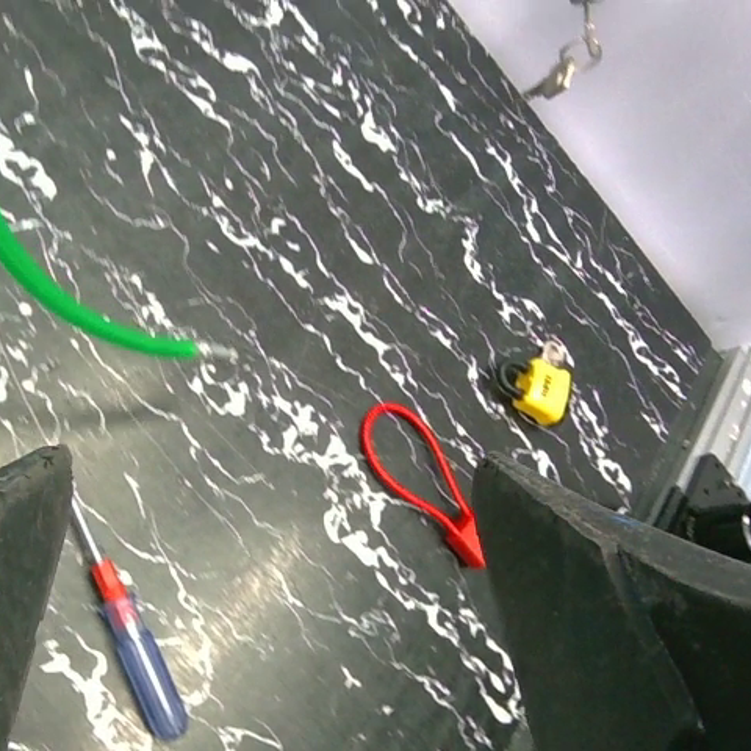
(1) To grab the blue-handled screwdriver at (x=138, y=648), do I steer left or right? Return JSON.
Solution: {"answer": "left"}
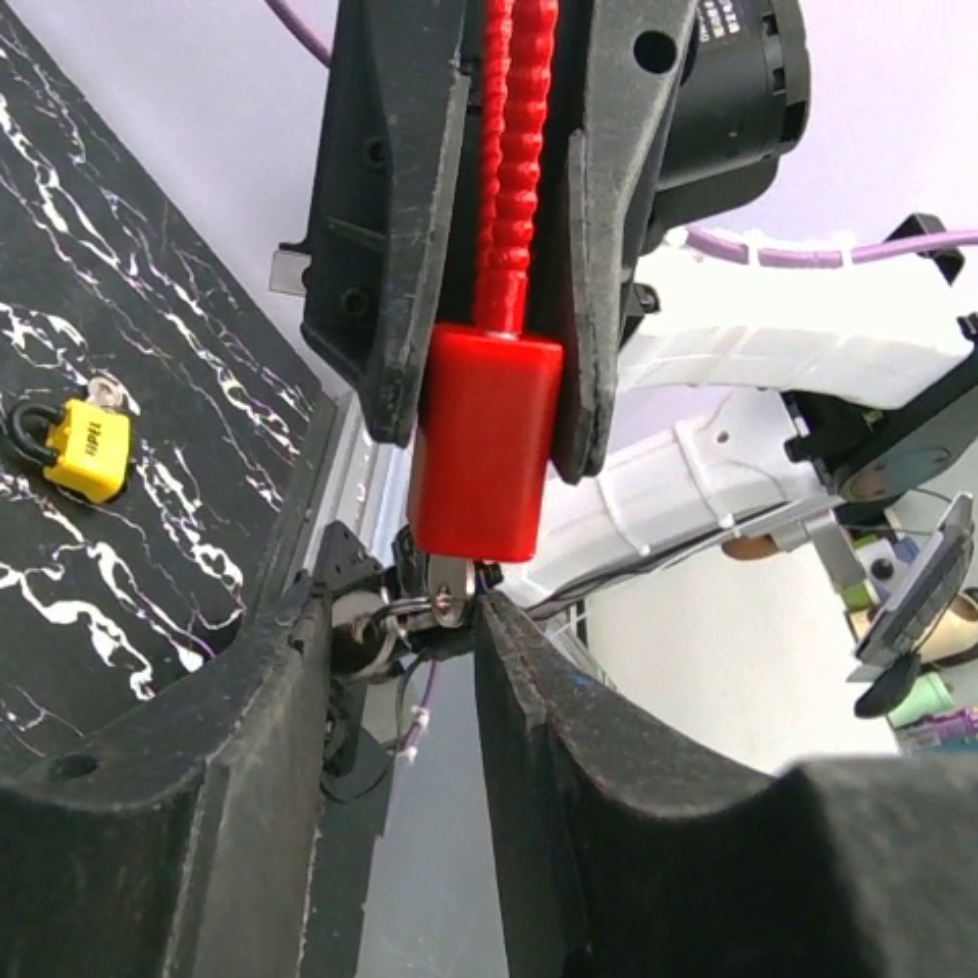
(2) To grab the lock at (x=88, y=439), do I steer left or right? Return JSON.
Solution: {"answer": "left"}
